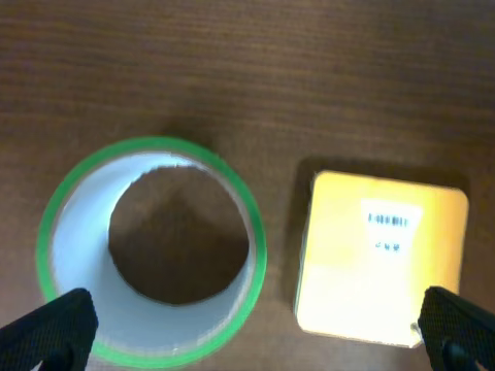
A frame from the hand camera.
Prompt: How is the tape roll positioned relative to the camera? Give its x, y, z in m, where the axes are x right, y up, z forward.
Response: -0.046, -0.064, 0.142

